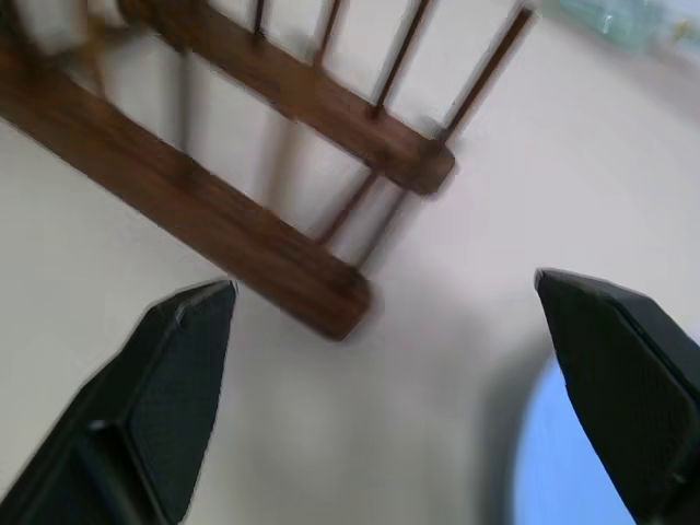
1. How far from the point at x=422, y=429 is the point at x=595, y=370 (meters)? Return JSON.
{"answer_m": 0.087}
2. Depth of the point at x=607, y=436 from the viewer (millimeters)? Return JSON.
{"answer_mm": 76}
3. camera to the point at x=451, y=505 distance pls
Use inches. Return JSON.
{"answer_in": 5.5}
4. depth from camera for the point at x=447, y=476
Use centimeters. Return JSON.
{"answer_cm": 14.5}
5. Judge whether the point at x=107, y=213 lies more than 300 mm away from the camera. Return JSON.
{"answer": false}
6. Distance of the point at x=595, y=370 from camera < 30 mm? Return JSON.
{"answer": false}
